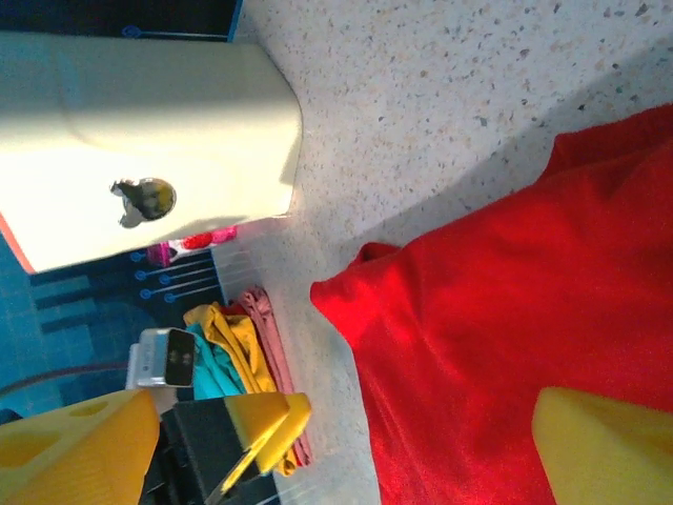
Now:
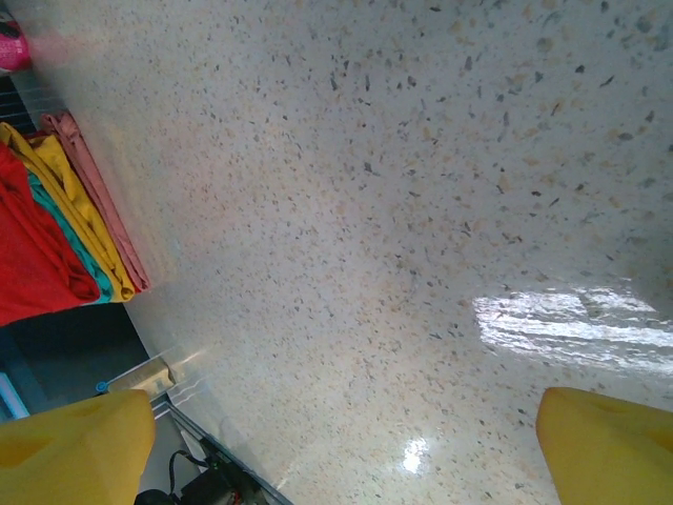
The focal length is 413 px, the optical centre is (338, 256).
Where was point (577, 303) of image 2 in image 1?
out of view
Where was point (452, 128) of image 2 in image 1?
out of view
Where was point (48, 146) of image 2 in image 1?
[243, 326]
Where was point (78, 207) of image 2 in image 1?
[258, 381]
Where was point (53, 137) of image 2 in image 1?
[248, 318]
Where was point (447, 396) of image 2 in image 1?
out of view
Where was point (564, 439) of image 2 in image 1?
on the gripper
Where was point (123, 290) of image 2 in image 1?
[286, 464]
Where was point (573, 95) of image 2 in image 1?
out of view
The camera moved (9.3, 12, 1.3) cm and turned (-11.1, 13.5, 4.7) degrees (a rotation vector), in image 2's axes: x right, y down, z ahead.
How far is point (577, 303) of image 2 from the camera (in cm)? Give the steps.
In image 1: out of view, so can't triangulate
Depth ~ 11.0 cm
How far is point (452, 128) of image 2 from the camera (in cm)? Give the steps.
In image 1: out of view, so can't triangulate
Depth ~ 11.7 cm
